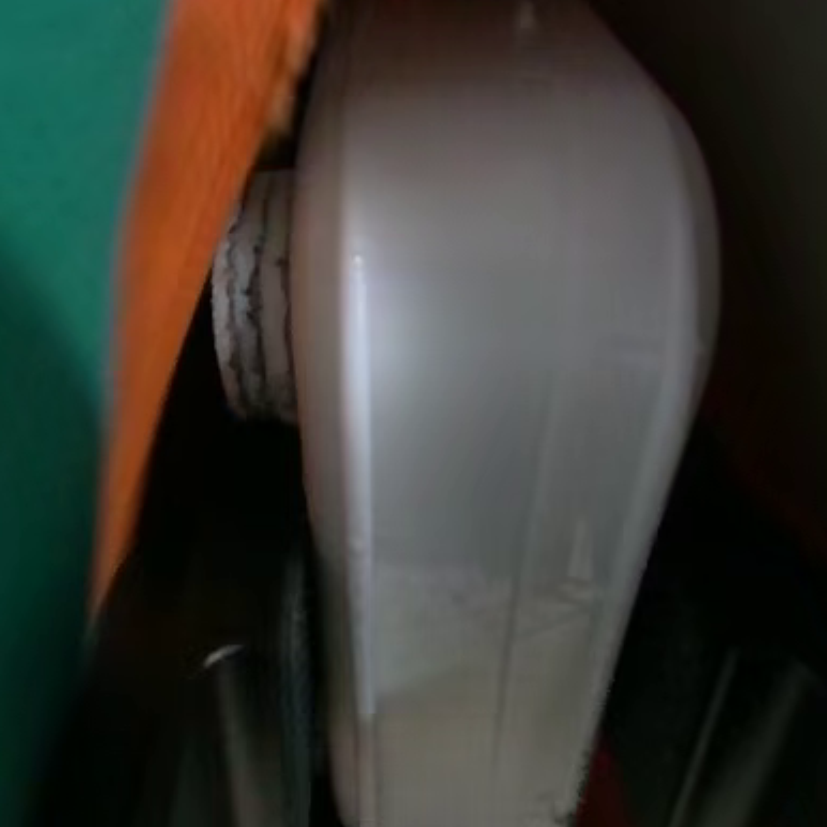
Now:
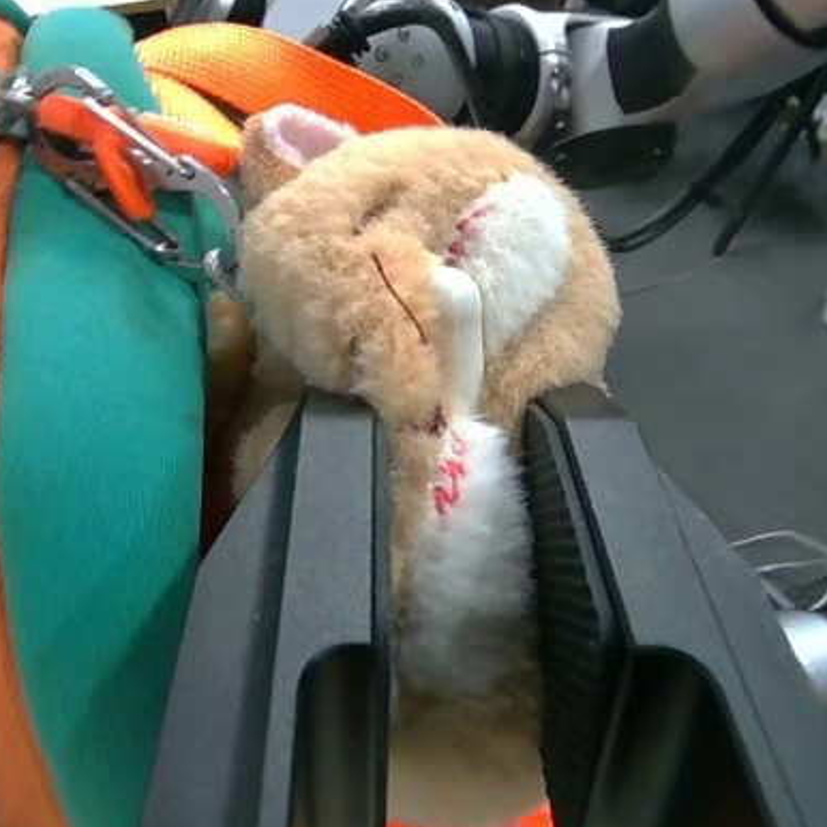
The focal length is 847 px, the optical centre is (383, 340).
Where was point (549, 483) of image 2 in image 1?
on the gripper
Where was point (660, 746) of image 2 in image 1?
on the gripper
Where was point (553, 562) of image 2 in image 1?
on the gripper
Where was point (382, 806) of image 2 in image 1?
on the gripper
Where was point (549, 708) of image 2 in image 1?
on the gripper
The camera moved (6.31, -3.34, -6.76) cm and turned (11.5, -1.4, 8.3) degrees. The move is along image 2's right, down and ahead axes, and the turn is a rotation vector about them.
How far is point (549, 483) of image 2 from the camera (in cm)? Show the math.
Match in image 1: it moves with the camera, so can't triangulate
Estimated depth ≈ 8.0 cm
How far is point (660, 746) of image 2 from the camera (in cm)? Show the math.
Match in image 1: it moves with the camera, so can't triangulate
Estimated depth ≈ 6.5 cm
